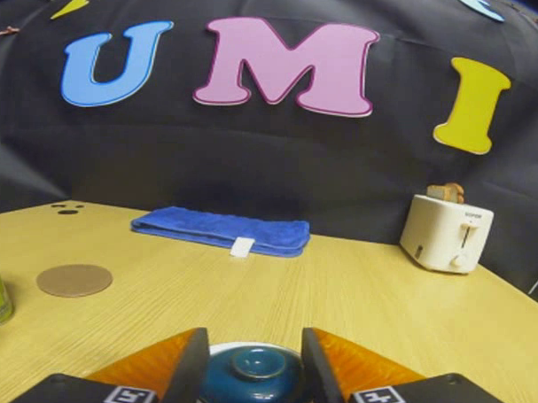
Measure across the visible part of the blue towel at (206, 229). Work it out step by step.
Actual size ≈ 34.2 cm
Endpoints: (132, 221), (308, 240)
Apparent size = √((308 - 132)² + (240 - 221)²) = 177 px
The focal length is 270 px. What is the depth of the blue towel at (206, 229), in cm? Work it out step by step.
Distance from the camera = focal length × actual size / apparent size = 270 × 34.2 / 177 = 52.2 cm
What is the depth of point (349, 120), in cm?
45.6
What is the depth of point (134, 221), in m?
0.47
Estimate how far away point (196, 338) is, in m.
0.13
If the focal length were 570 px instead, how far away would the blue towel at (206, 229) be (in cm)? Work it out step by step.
Distance from the camera = focal length × actual size / apparent size = 570 × 34.2 / 177 = 110.1 cm
